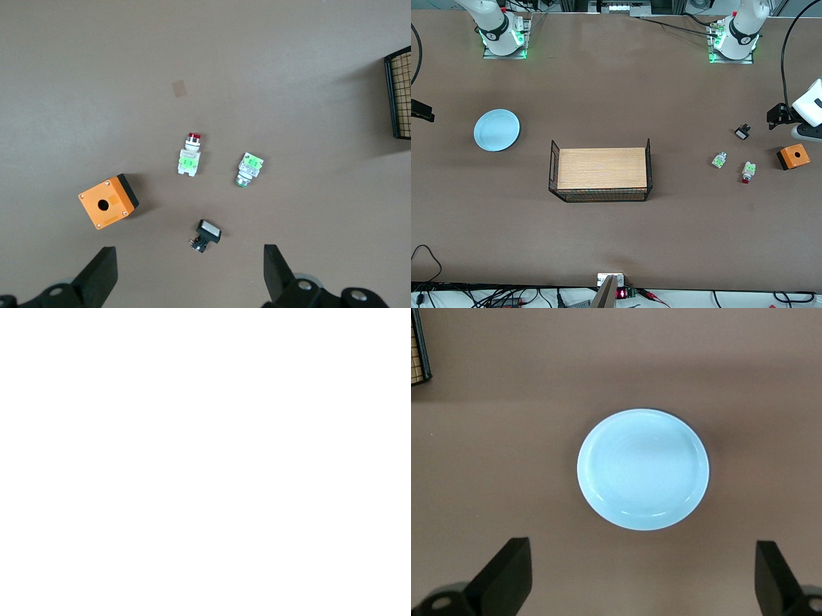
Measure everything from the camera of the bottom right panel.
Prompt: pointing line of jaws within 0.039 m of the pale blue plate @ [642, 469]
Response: No.

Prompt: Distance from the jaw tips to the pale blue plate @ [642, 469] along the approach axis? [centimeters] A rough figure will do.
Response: I'd say 39 cm.

